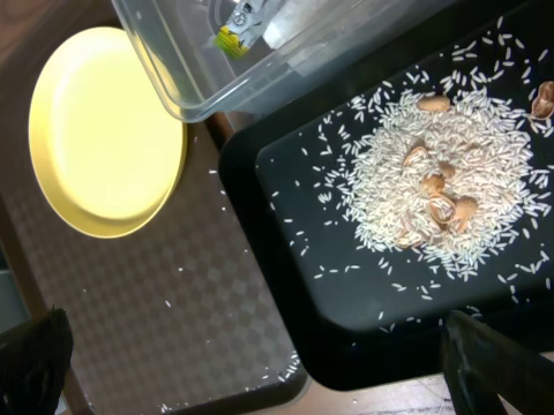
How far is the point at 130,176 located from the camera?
33.5 cm

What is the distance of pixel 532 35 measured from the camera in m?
0.221

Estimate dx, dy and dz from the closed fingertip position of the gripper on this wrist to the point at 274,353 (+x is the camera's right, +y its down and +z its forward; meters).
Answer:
(0.004, 0.084, 0.209)

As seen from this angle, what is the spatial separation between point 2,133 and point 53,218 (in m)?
0.120

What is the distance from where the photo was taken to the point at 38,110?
345 mm

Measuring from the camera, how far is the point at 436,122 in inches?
9.57

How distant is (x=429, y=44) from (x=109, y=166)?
281 mm

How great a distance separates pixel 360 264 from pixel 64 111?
31.1 centimetres

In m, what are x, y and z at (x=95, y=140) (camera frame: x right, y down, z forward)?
(-0.174, -0.065, 0.345)

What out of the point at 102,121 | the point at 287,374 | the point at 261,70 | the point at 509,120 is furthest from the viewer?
the point at 102,121

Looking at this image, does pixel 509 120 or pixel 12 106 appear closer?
pixel 509 120

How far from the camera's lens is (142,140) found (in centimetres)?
32.5

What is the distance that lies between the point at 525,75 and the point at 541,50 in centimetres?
1.5

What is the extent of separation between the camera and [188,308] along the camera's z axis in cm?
33.0

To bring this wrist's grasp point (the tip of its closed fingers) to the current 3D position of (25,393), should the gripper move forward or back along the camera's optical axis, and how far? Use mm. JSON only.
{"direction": "back", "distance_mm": 18}

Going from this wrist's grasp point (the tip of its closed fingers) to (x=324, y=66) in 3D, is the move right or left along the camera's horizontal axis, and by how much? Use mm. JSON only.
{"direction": "right", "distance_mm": 36}

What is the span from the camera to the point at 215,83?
290mm

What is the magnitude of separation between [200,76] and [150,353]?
25.9 cm

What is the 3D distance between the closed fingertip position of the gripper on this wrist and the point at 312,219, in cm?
19.0

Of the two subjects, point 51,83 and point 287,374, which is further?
point 51,83

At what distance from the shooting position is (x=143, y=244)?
340mm

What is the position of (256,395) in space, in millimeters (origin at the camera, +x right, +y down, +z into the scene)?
(-17, 158, 312)

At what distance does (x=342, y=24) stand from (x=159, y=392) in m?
0.350

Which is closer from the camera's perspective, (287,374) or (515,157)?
(515,157)

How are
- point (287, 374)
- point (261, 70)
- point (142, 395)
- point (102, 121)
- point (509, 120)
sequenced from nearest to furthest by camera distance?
point (261, 70), point (509, 120), point (287, 374), point (102, 121), point (142, 395)

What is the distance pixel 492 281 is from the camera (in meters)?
0.243

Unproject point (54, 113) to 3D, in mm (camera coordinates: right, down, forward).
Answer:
(-219, -93, 351)
